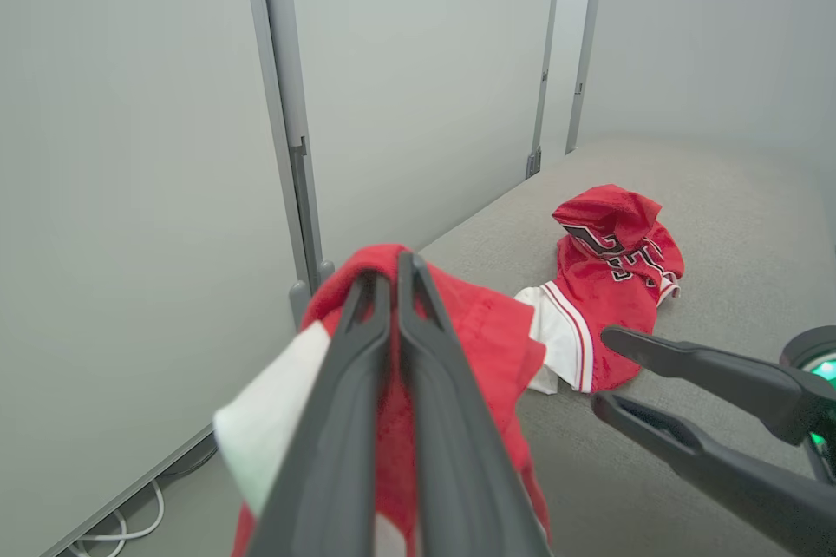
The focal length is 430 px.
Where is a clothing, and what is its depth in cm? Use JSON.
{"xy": [622, 266], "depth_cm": 50.0}
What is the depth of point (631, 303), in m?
0.458
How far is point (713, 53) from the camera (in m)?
1.130
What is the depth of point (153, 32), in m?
0.499
